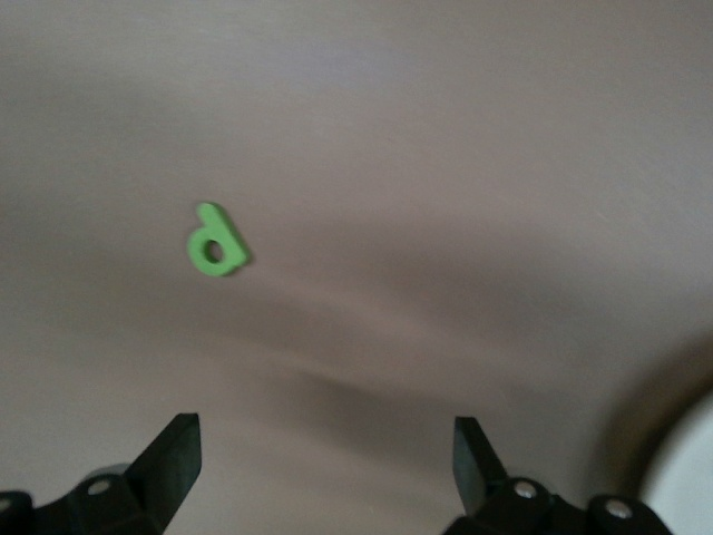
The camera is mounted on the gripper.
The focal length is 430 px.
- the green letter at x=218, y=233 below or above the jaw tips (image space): above
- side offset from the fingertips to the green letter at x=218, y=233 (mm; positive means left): 54
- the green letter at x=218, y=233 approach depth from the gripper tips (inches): 1.8
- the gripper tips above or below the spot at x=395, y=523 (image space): above
